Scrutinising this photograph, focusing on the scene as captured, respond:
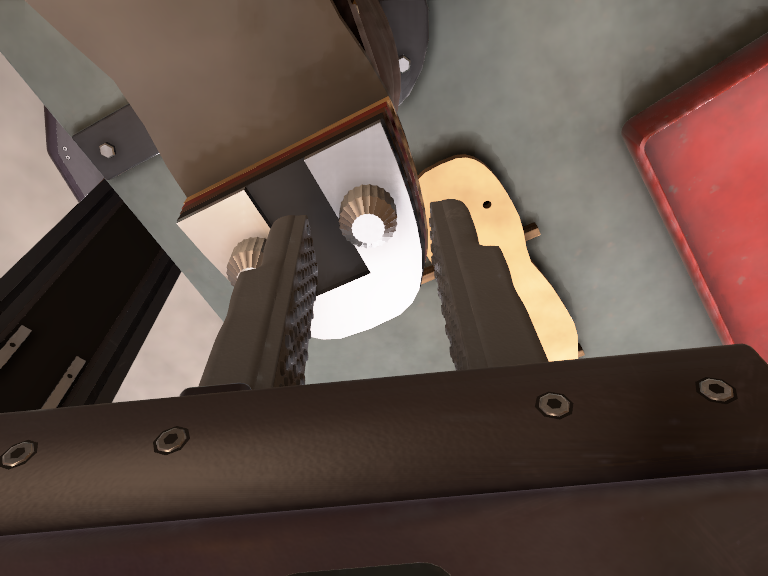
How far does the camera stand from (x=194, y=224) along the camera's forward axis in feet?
0.59

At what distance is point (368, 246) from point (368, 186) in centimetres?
1.9

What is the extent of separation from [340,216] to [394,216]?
0.055 feet

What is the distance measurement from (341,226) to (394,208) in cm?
1.7

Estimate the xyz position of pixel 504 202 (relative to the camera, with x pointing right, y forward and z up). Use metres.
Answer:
(0.097, 0.438, 0.069)

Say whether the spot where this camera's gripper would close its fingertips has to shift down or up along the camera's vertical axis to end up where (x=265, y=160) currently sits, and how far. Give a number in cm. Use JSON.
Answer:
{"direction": "up", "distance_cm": 2.9}

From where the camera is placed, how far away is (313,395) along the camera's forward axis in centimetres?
7.7

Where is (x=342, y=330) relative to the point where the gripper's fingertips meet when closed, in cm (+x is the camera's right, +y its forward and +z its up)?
(-1.2, 4.2, -3.1)

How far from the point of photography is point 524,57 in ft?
1.30

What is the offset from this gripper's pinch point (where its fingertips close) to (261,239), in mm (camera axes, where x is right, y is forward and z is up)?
(-37, 19, 1)

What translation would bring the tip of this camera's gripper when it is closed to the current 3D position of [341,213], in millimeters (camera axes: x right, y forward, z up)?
(-10, 6, 8)

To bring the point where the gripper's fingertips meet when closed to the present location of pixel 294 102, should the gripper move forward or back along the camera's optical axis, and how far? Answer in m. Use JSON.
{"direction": "forward", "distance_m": 0.019}

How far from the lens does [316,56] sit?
174 millimetres

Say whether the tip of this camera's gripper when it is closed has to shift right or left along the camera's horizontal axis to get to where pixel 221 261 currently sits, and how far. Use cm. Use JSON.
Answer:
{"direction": "left", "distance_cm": 5.2}

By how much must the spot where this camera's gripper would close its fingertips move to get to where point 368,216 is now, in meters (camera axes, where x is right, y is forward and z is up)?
(-0.001, 0.002, 0.007)

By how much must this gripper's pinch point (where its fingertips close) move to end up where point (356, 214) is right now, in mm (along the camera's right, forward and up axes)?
(-5, 3, 7)

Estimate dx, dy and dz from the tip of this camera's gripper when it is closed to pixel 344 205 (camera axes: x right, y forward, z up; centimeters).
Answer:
(-0.9, 0.6, 1.0)

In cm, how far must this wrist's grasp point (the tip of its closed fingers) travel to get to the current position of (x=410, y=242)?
2.6

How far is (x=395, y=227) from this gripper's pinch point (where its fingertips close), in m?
0.01

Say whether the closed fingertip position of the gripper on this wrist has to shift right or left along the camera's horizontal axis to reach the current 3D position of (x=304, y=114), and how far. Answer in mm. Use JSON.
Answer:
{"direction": "left", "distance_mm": 23}
